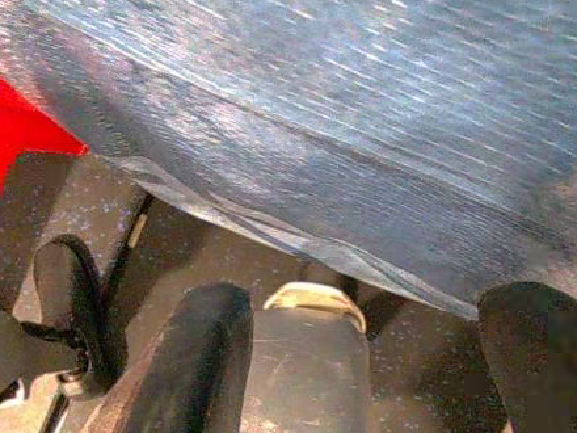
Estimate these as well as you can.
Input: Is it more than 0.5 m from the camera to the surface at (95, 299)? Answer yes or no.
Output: yes
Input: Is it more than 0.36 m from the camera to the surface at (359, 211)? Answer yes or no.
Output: no
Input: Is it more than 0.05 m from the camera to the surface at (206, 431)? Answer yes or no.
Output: yes
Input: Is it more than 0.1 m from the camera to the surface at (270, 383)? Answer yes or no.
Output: yes
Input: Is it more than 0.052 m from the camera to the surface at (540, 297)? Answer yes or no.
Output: yes
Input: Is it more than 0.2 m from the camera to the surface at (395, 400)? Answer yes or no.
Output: yes
